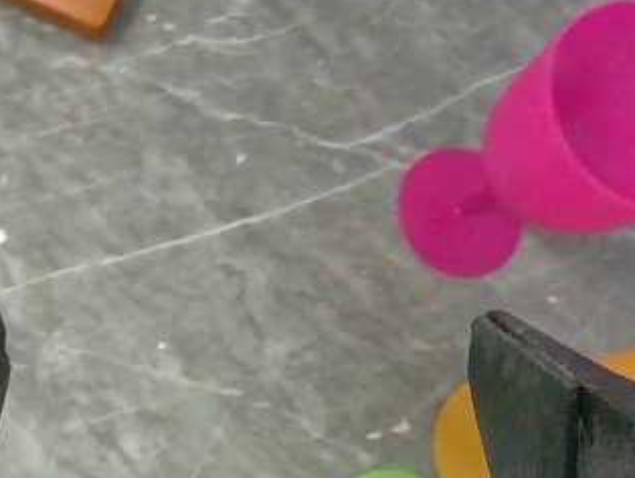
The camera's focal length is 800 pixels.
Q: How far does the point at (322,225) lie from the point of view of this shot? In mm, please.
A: I'd estimate 431 millimetres.
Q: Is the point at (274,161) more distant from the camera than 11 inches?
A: yes
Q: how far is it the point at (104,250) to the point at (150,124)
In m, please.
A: Approximately 0.072 metres.
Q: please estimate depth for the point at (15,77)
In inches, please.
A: 16.0 inches, roughly.
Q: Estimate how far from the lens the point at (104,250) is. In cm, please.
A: Looks like 39.9 centimetres.
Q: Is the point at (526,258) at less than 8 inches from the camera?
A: no
